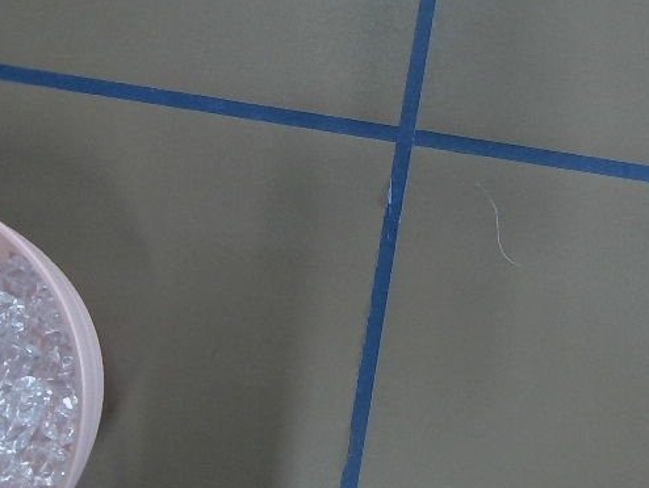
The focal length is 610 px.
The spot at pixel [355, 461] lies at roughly 0.364 metres from the camera.
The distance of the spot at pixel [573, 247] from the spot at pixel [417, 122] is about 0.124 metres.
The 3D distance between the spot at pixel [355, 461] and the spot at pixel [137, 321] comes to 0.156 metres.
